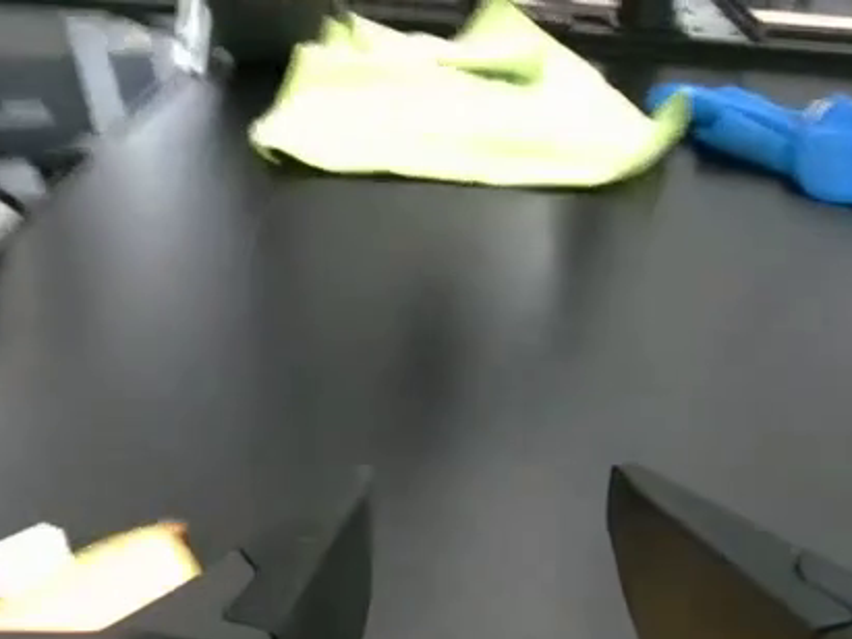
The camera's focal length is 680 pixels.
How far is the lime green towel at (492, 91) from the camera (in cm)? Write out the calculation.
Actual size: about 26.9 cm
Endpoints: (287, 75), (688, 108)
Apparent size = sqrt((688 - 287)^2 + (108 - 75)^2) = 402 px
Depth = focal length * actual size / apparent size = 680 * 26.9 / 402 = 45.5 cm
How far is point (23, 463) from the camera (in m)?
0.243
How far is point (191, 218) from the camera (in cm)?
36.6
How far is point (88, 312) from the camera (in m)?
0.306
